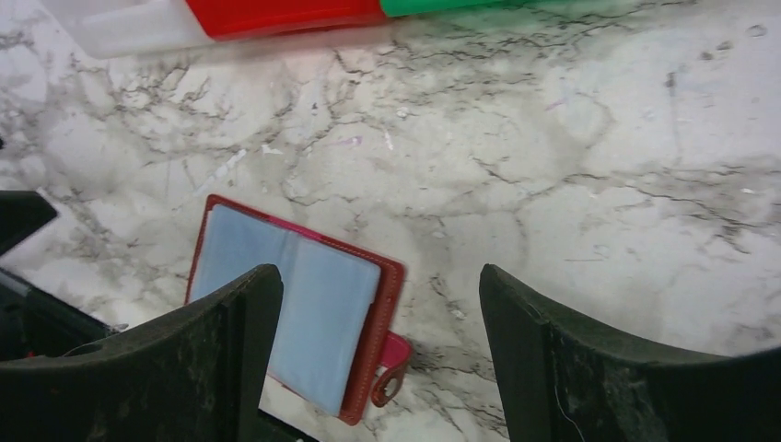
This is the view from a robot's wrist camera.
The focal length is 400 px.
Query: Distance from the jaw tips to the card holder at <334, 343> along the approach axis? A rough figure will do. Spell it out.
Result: Seventeen millimetres
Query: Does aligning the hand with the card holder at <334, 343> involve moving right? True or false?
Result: False
